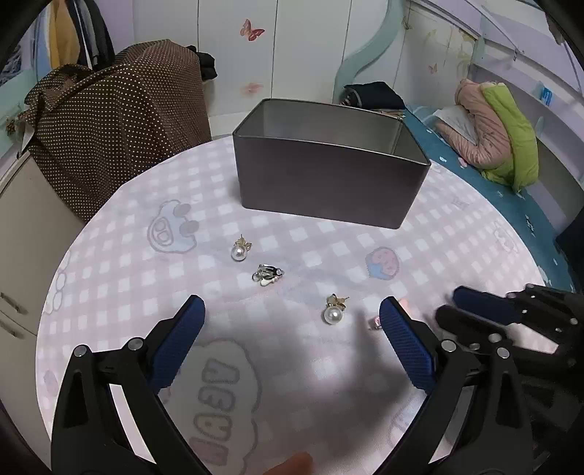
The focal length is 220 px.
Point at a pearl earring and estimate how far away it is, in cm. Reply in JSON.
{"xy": [238, 251], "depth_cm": 15.9}
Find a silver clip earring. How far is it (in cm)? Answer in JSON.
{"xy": [268, 274], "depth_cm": 14.9}
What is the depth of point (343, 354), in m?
0.118
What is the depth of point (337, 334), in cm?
12.6
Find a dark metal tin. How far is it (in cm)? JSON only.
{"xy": [328, 175], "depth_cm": 15.3}
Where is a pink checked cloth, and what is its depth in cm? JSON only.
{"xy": [456, 227], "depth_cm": 19.1}
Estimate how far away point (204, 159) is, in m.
0.237
